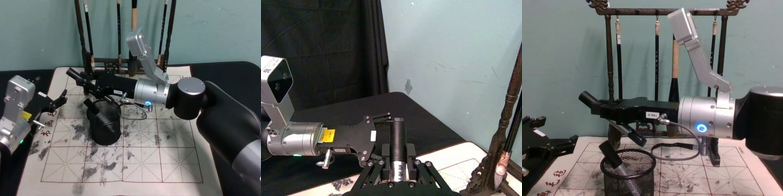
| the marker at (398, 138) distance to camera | 6.5 inches |
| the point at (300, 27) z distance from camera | 26.3 inches |
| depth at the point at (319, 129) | 10.6 inches |
